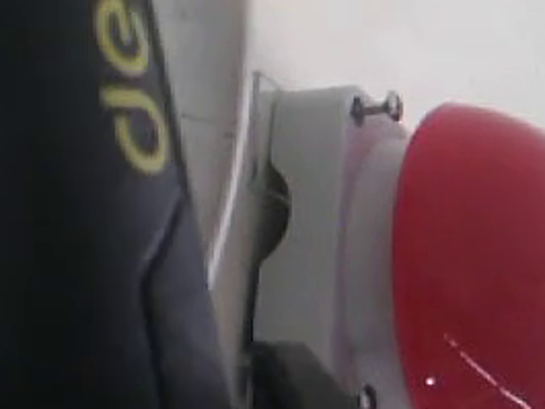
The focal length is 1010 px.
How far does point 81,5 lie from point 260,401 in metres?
0.058

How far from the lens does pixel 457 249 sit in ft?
0.753

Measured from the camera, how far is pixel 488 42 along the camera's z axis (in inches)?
16.97

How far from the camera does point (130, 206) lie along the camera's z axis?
0.267 ft

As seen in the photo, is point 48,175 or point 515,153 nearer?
point 48,175

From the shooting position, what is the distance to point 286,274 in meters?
0.242

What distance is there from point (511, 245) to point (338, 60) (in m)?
0.087

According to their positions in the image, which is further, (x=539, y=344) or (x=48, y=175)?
(x=539, y=344)

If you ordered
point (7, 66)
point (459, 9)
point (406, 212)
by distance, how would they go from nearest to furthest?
point (7, 66) < point (406, 212) < point (459, 9)

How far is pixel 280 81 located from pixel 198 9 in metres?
0.061

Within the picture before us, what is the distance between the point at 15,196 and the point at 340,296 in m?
0.163

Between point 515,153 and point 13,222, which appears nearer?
point 13,222

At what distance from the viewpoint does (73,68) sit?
79 millimetres

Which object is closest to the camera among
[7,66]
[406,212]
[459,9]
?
[7,66]

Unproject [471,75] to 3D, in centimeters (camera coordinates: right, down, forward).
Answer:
(7.7, -5.1, 41.1)

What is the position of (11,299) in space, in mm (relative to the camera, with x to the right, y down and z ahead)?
(-21, 8, 79)

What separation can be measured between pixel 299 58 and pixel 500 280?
81mm

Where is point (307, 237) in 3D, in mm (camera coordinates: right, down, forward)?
(8, 8, 243)

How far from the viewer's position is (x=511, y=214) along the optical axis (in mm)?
235

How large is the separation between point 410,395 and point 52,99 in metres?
0.168

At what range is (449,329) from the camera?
0.753 ft

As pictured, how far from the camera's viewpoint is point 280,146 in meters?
0.253

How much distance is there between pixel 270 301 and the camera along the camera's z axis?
0.242 metres
